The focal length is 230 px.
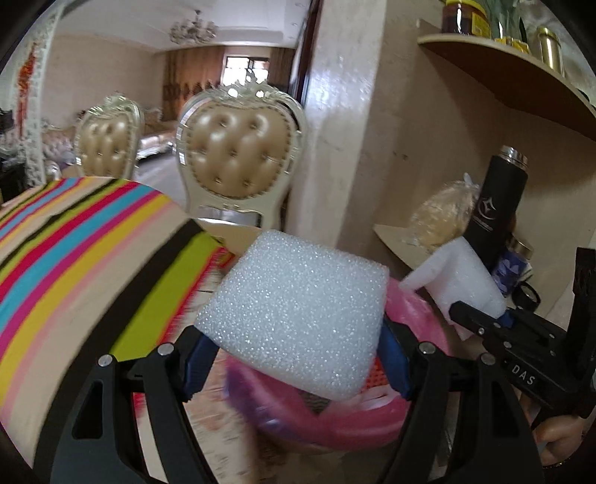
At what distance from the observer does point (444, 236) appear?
320mm

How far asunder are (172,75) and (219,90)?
5.035 meters

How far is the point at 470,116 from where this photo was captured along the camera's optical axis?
28.8 centimetres

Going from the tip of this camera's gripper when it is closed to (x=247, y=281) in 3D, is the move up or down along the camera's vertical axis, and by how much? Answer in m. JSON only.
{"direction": "up", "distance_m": 0.020}

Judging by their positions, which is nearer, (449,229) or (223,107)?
(449,229)

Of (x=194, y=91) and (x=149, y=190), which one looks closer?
(x=149, y=190)

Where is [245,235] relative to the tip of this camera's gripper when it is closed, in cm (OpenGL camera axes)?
(-20.1, 7.4, -74.0)

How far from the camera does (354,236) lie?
44.4 centimetres

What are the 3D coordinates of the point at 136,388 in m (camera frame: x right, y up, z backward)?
(-0.058, -0.051, -0.055)

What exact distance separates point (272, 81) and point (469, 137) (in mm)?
4901

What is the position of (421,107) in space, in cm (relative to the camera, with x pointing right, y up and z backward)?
(20.8, 23.4, -29.5)

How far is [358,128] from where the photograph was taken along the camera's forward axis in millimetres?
364

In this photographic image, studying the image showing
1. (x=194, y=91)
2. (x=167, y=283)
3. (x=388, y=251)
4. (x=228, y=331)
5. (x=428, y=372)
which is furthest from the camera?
(x=194, y=91)

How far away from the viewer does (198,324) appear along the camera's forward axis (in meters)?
0.081

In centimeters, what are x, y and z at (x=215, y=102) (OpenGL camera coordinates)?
(-33.3, 57.9, -75.8)

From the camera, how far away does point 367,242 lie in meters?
0.440

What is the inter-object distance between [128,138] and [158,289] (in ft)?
3.534

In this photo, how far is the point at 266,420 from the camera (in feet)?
0.444

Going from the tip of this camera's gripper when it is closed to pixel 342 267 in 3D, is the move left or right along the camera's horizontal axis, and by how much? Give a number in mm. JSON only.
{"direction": "right", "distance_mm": 20}

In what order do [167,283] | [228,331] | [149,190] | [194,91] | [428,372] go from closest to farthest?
[428,372] → [228,331] → [167,283] → [149,190] → [194,91]

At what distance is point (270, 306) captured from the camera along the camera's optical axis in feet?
0.285

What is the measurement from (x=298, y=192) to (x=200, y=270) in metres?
0.838

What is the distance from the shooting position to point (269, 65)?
370.2 centimetres

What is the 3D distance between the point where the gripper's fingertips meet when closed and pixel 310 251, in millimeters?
41

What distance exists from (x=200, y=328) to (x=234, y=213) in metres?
0.920

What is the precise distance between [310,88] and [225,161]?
60.3cm

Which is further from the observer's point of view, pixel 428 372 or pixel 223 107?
pixel 223 107
